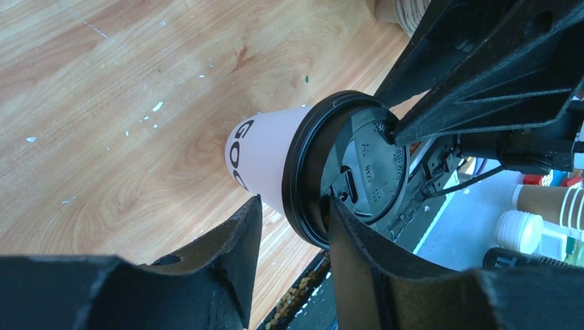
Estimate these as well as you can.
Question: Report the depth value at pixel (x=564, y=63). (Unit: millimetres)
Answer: 129 millimetres

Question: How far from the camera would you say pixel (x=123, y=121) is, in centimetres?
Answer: 19.1 centimetres

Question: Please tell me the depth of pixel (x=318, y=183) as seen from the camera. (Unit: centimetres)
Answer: 14.1 centimetres

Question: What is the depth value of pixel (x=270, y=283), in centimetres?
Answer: 28.7 centimetres

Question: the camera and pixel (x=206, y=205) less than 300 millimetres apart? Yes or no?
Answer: yes

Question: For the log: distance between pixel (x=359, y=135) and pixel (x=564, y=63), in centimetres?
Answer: 9.3 centimetres

